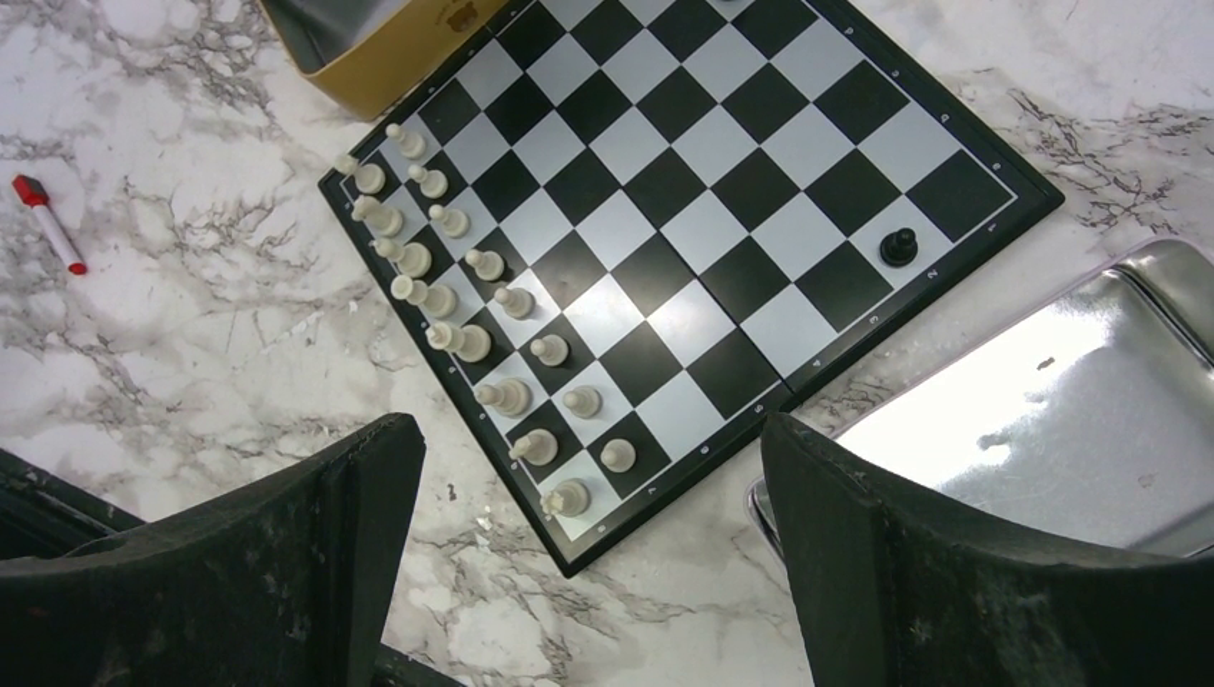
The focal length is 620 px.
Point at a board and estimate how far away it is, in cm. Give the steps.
Location: (689, 149)
Edge pixels: (435, 371), (878, 33)
Span in pixels = √((878 − 435)² + (371 − 33)²) = 557 px
Real span ≈ 28.2 cm
Depth = focal length × real span / span in pixels = 620 × 28.2 / 557 = 31.4 cm
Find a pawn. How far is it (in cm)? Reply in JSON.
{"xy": [550, 349], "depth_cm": 31.0}
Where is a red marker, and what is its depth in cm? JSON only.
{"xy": [32, 192], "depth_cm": 47.1}
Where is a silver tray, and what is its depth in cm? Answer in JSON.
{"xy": [1055, 430], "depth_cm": 26.3}
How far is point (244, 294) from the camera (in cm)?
41.0
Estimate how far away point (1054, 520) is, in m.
0.259
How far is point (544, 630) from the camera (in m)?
0.320
